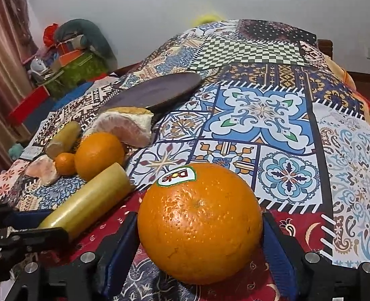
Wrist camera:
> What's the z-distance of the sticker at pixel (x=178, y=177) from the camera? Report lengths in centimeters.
9.9cm.
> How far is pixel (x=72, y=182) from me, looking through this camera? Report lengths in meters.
0.247m.
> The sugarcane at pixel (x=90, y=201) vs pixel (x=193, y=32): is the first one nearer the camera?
Yes.
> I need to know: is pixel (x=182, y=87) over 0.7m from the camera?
No.
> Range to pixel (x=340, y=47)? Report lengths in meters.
1.070m.
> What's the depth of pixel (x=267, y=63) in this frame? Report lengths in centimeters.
37.2cm.
